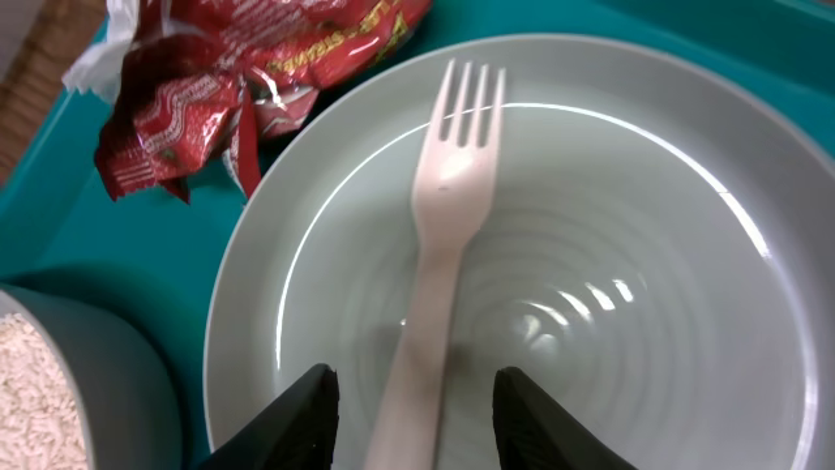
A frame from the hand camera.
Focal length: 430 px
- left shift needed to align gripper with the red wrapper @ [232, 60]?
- Yes.
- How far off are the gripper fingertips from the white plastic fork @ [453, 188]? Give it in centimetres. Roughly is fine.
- Approximately 7 centimetres.
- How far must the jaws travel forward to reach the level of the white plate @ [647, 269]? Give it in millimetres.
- Approximately 40 millimetres.
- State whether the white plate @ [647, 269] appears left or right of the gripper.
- Right.
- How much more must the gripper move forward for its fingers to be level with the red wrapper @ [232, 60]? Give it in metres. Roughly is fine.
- Approximately 0.06 metres.
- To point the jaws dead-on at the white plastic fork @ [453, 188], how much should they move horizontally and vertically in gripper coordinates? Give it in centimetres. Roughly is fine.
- Right: 1 centimetre, up: 3 centimetres.
